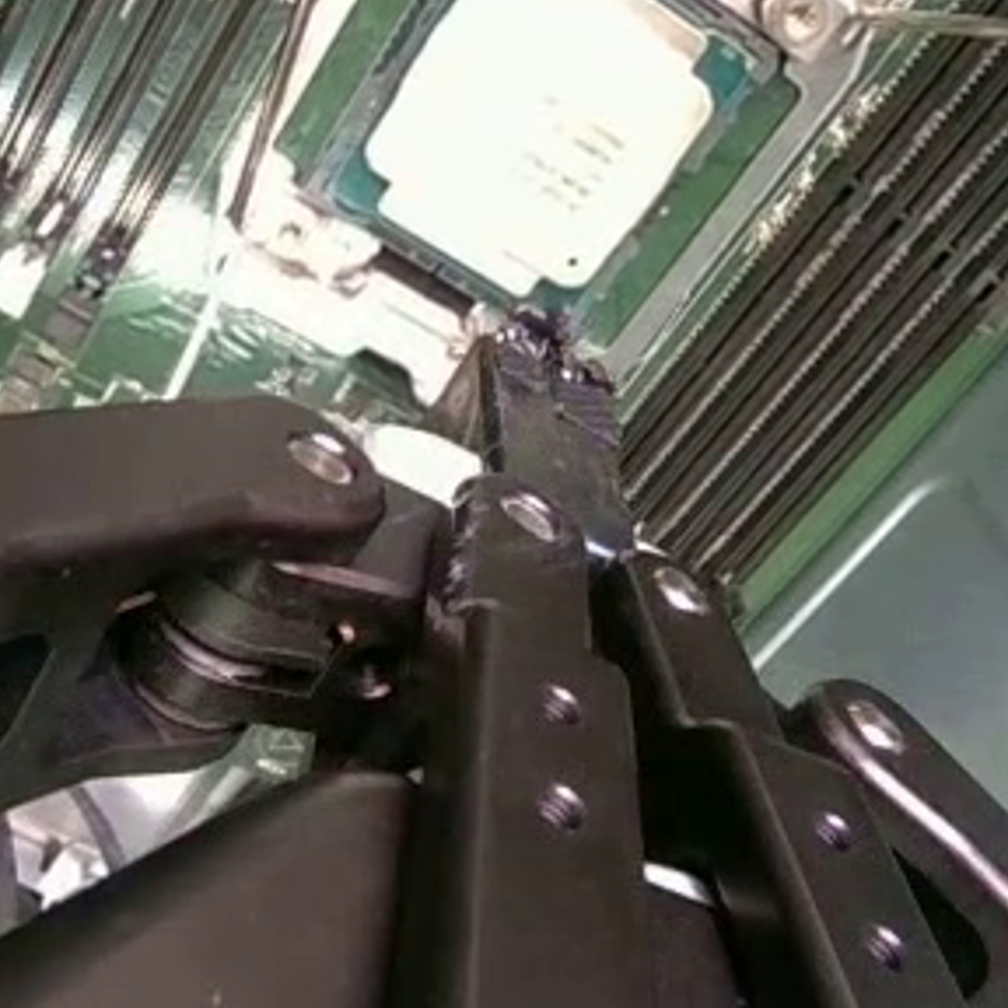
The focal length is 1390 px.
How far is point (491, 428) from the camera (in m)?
0.15
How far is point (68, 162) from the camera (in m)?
0.22
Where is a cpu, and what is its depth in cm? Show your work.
Position in the image: (547, 110)
Edges: (424, 43), (657, 198)
Span in the image = √((657 - 424)² + (198 - 43)²) = 280 px
True span ≈ 4.3 cm
Distance = focal length · true span / span in the image = 1390 · 4.3 / 280 = 21.3 cm
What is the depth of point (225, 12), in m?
0.21
